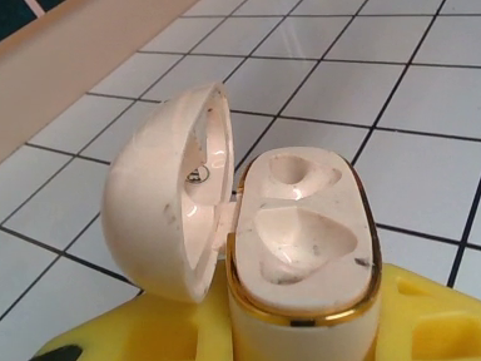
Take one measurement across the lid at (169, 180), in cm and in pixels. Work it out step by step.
Actual size ~ 3.1 cm
Edge pixels: (156, 294), (180, 96)
Size in pixels = sqrt((180 - 156)**2 + (294 - 96)**2) = 199 px
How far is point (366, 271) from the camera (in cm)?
6.6
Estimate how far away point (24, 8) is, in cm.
56.5
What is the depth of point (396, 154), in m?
0.397
